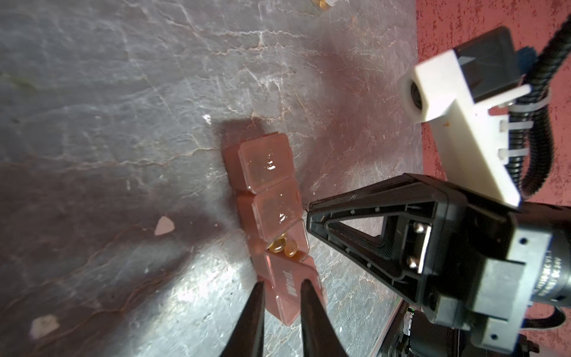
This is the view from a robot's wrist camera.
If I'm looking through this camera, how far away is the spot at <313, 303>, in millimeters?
78

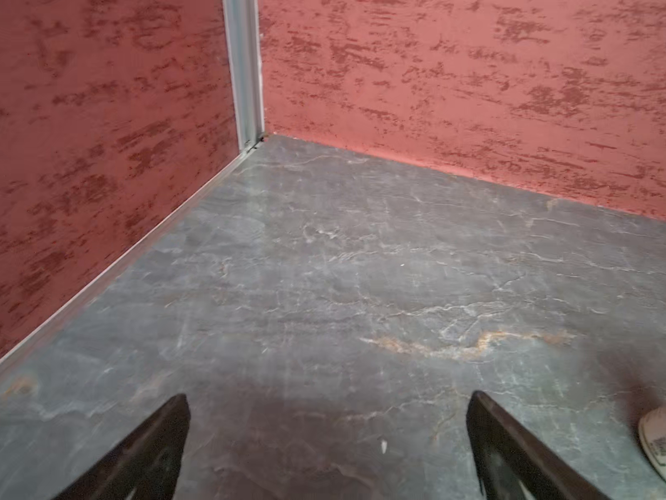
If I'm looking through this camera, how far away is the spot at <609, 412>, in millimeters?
198

